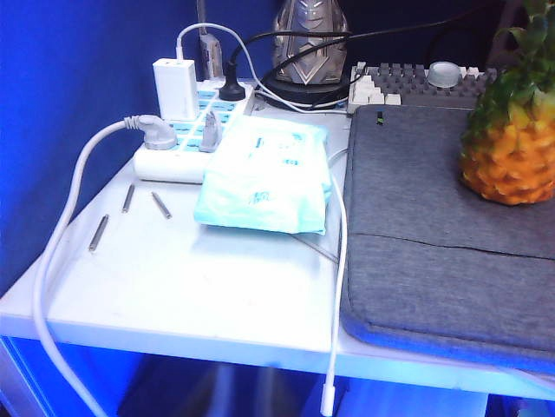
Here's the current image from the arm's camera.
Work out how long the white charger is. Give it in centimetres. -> 7.3
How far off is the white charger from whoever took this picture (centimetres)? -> 48.2
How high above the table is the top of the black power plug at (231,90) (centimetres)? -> 7.7
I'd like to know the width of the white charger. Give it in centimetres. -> 4.8
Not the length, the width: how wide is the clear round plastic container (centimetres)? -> 4.9
